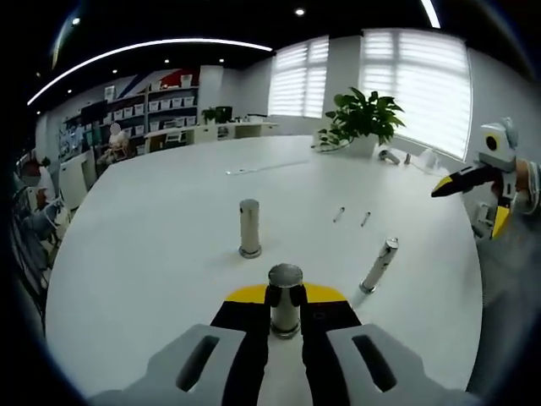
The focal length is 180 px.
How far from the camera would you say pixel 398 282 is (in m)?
0.16

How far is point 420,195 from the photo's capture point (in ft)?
1.39

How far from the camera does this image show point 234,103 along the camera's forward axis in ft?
15.58

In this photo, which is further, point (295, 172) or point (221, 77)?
point (221, 77)

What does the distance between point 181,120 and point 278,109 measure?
2.71 meters

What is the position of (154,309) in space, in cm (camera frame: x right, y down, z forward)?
(-12.1, 9.8, 11.6)

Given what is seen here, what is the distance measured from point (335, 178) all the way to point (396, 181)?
9.96 inches

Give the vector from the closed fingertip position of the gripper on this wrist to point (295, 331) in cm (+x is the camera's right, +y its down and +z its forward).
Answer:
(0.7, 4.1, 0.2)

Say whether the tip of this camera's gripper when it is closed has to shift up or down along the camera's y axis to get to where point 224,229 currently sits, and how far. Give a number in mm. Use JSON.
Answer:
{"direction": "up", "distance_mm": 27}

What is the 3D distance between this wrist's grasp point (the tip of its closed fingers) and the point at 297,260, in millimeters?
84

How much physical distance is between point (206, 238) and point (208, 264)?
1.88 inches

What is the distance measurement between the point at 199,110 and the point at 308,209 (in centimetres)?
531.8

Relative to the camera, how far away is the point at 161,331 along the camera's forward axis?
9.9 centimetres

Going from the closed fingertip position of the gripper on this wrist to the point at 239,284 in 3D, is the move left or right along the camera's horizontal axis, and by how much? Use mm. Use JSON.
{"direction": "left", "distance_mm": 45}

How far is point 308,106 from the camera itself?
9.786ft

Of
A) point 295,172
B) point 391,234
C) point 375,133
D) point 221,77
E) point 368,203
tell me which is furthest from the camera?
point 221,77

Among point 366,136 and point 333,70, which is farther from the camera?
point 333,70

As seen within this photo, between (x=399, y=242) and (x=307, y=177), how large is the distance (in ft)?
0.93

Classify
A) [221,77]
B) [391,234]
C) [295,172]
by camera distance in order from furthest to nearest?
[221,77]
[295,172]
[391,234]

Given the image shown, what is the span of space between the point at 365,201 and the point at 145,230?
0.41 meters

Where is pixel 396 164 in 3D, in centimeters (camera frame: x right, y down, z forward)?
(61.5, -22.6, 79.5)

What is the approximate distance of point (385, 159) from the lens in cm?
84.6

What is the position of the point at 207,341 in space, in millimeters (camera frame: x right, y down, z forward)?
(-29, 52, 50)

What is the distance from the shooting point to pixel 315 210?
0.30 metres

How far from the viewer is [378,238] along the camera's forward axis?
0.24 metres

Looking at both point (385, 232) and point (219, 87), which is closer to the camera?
point (385, 232)

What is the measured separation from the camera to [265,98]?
3866mm
